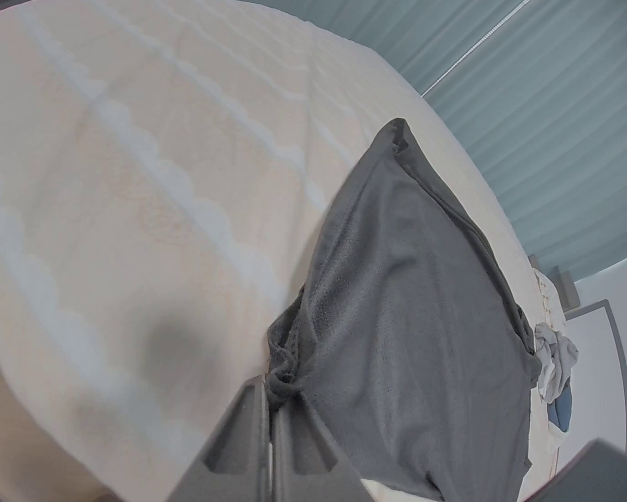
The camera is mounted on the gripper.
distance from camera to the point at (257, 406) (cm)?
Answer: 7.0
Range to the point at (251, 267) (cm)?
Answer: 10.8
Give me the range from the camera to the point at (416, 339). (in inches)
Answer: 7.1
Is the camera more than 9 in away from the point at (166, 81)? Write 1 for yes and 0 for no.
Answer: 0
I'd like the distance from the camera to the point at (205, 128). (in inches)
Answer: 4.9
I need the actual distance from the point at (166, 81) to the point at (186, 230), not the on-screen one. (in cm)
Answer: 11.9
